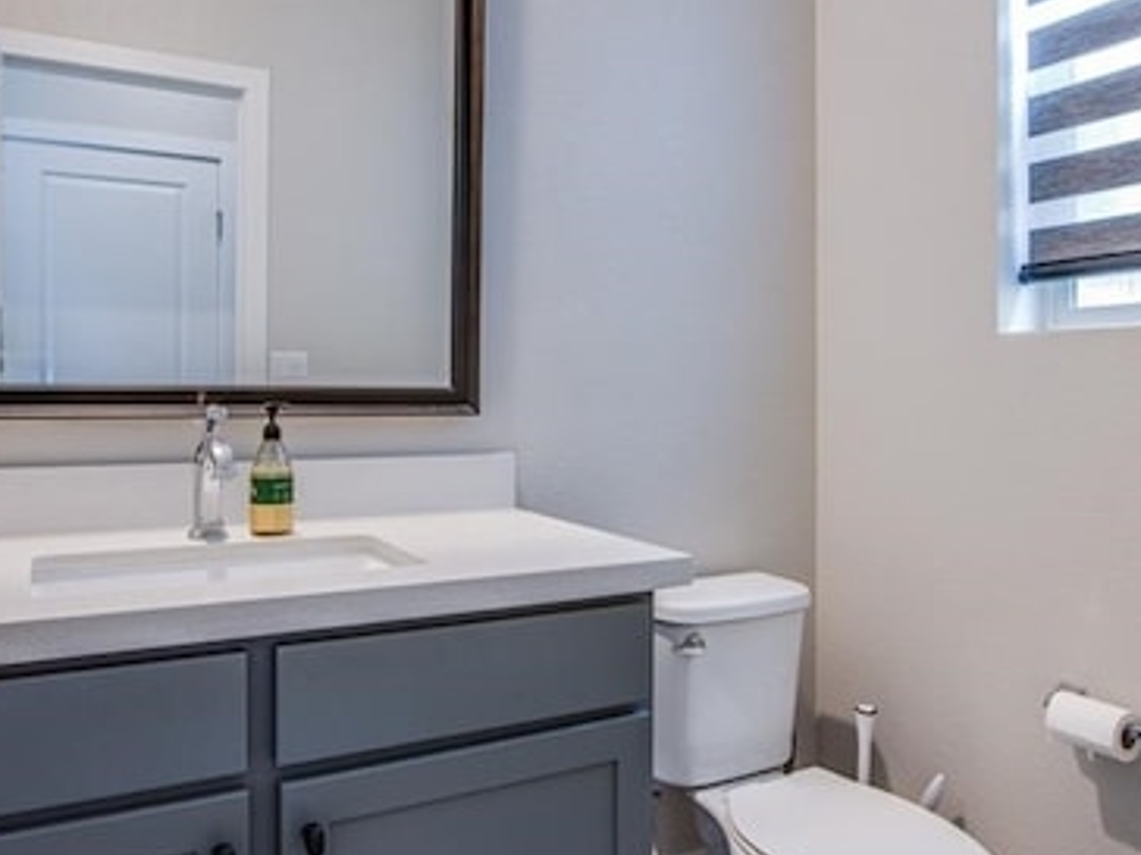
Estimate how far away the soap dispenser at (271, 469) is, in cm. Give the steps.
Edge pixels: (272, 402), (271, 537)
Actual size ≈ 20.2 cm
Size in the image = √((272 - 271)² + (537 - 402)²) = 135 px
Focal length ≈ 970 px
Depth = focal length × actual size / size in the image = 970 × 20.2 / 135 = 145.1 cm
